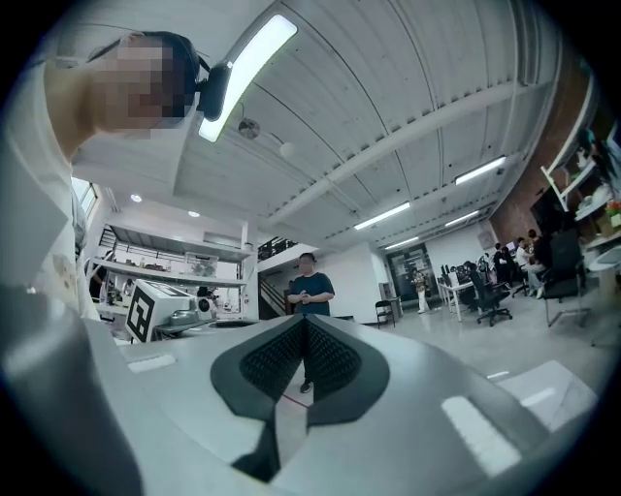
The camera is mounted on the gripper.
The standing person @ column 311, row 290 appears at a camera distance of 180 cm.
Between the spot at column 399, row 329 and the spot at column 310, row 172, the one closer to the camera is the spot at column 310, row 172.
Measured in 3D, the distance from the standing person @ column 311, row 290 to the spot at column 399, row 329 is 296 cm.
